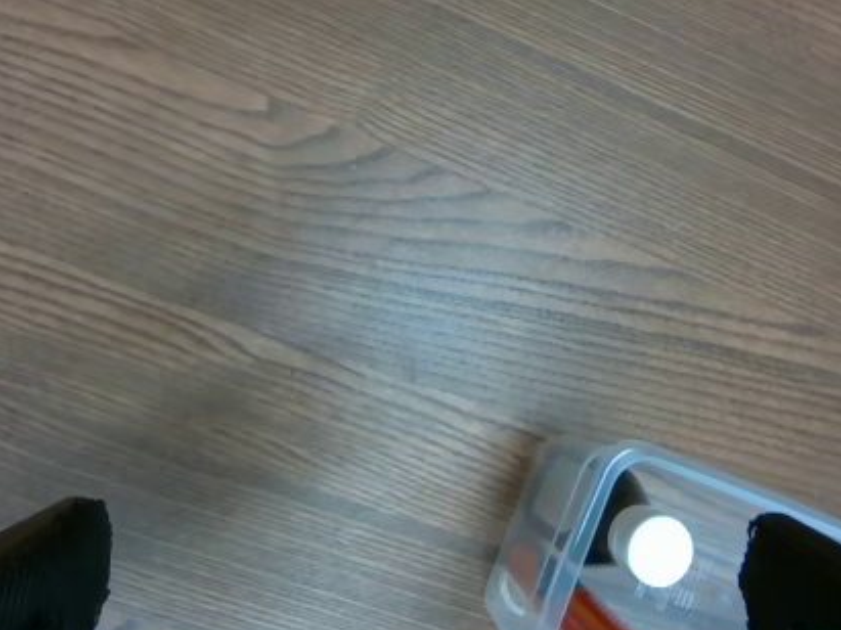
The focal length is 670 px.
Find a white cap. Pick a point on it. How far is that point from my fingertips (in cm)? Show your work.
Where the fingertips would meet: pixel (417, 538), depth ≈ 9.5 cm
White cap: pixel (651, 545), depth ≈ 27.6 cm
Ahead = object depth - fingertip depth = 27.6 - 9.5 = 18.1 cm
Right of the fingertips ≈ 9.6 cm
Down from the fingertips ≈ 6.7 cm
Straight-line distance = √(ahead² + right² + down²) = √(18.1² + 9.6² + 6.7²) = 21.6 cm
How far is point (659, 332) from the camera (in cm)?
40.5
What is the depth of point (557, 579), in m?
0.295
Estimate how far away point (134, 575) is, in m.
0.342
